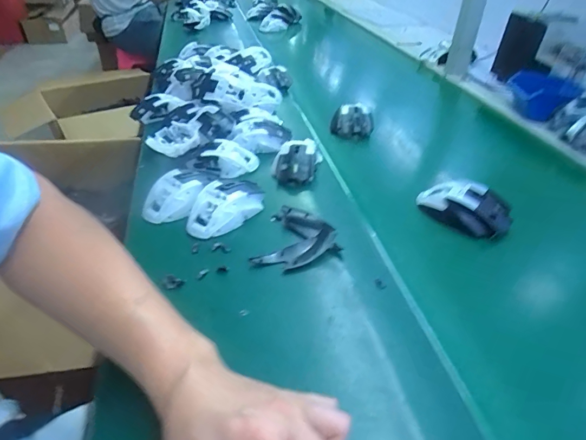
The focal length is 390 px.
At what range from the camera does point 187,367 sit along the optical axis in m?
0.286

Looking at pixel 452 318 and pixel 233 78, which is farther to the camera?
pixel 452 318

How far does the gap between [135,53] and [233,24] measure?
2.672 ft

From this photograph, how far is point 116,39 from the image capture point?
207.1 centimetres

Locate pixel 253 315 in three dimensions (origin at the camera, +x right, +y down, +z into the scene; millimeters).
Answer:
(-40, 96, 395)

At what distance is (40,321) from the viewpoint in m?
0.563

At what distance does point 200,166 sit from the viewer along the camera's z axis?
23.73 inches

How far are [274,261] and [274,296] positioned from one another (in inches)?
1.75

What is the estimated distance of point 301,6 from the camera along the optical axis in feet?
7.702

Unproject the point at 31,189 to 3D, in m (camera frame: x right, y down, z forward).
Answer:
(-0.219, -0.026, 0.327)

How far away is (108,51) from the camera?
2166 millimetres

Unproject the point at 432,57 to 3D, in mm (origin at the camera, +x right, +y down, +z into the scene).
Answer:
(386, -449, 1079)

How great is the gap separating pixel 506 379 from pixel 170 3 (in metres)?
2.021

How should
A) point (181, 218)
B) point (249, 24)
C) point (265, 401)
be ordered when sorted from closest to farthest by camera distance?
point (265, 401)
point (181, 218)
point (249, 24)

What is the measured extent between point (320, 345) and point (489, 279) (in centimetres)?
69.9

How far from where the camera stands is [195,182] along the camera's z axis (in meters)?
0.529

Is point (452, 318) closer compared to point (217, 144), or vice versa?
point (217, 144)

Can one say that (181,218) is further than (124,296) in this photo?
Yes

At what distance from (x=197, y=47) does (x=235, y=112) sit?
519 mm

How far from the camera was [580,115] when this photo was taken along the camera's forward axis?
0.686m

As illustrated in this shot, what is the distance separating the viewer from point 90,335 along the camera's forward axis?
324 mm

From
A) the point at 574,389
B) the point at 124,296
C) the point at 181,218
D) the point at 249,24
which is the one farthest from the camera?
the point at 249,24

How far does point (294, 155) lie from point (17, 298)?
446 mm
